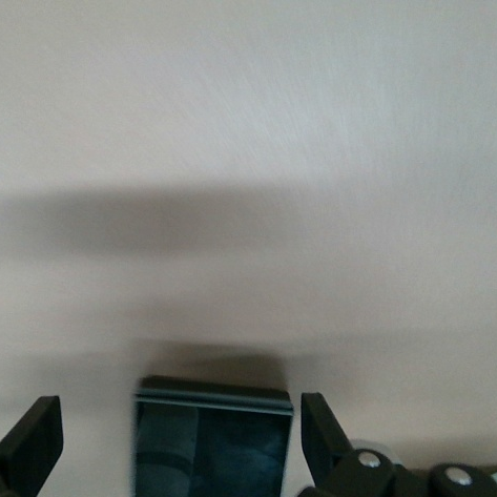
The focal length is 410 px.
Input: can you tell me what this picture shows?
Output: a plain pale grey surface with soft shadows on it, and a dark, glossy box-like object at the bottom between black gripper fingers.
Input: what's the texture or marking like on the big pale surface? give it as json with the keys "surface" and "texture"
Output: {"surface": "pale grey", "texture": "mostly plain with a fine, faintly brushed look"}
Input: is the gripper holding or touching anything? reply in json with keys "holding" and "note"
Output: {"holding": null, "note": "the fingers are open on either side of a dark glossy object, with no clear grip on it"}
Input: Where's the point near (x=211, y=441) relative to you, gripper frame, all three ways? (in cm) Reply in plain English.
Output: About 1.2 cm to the right, 2.2 cm down and 0.7 cm forward.
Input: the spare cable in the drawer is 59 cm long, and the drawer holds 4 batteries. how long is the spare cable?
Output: 59 cm
